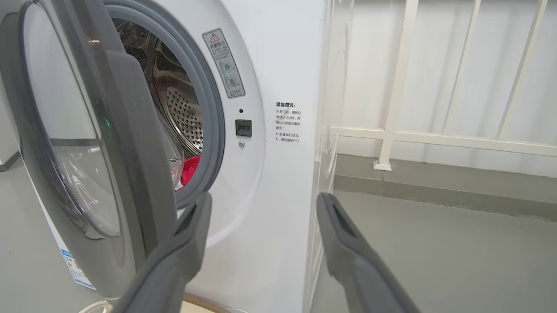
Query: Is point (46, 299) nearer the camera than point (511, 85), or is it the reverse?
Result: point (46, 299)
Query: Give the 3D distance separating point (464, 147) and the raised grey kerb near (451, 189). A rough figure will do.
Result: around 319 millimetres
Query: Which is farther away in this picture, the raised grey kerb near (451, 189) or point (464, 147)?
Result: point (464, 147)
Query: Measure point (411, 270) to point (46, 299), straight line. A rough figure will do.
Result: around 1012 millimetres
